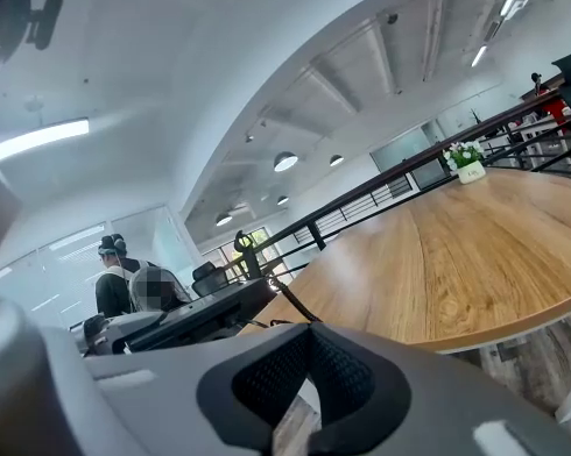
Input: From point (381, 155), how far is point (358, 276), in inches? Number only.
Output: 210.6
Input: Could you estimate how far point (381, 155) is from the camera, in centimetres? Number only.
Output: 452.6
